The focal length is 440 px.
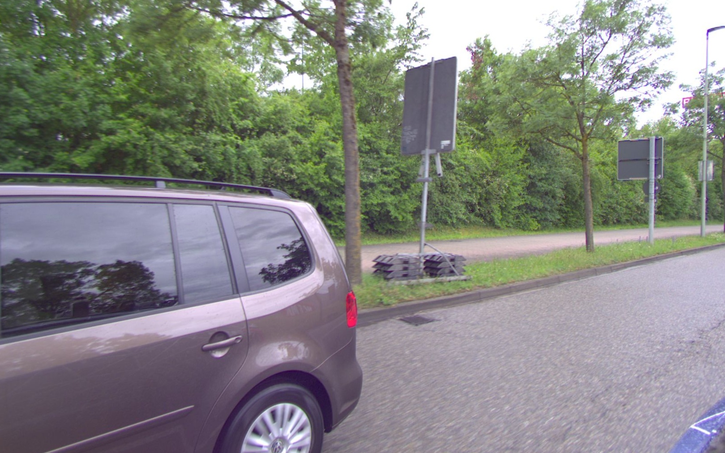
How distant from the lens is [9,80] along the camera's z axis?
382 inches

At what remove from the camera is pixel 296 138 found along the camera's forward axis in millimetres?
14299

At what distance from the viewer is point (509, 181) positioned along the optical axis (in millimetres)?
24142

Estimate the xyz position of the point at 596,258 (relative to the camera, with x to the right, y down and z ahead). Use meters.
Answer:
(6.23, 0.81, 12.11)

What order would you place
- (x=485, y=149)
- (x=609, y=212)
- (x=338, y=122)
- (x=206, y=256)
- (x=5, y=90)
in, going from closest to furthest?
1. (x=206, y=256)
2. (x=5, y=90)
3. (x=338, y=122)
4. (x=485, y=149)
5. (x=609, y=212)

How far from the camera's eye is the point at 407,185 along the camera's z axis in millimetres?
19119

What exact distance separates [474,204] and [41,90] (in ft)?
62.7

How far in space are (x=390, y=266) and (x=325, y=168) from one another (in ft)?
28.2

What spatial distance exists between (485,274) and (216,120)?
841 cm

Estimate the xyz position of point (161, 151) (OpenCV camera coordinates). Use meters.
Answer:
(-5.27, -1.89, 11.44)

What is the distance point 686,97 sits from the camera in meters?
26.7

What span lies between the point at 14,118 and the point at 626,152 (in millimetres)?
19744

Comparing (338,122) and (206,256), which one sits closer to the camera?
(206,256)

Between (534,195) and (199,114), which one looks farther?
(534,195)

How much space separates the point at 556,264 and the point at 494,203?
43.8 feet

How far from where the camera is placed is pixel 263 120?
14504 millimetres

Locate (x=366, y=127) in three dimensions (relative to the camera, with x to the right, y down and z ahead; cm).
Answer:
(18, -382, 1774)

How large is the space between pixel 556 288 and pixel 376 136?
1117 centimetres

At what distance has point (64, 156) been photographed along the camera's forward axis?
416 inches

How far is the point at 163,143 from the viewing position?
438 inches

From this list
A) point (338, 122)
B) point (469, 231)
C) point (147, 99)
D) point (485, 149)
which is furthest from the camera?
point (485, 149)

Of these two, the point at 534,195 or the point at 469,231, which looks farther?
the point at 534,195

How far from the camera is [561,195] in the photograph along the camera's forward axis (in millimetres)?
25859
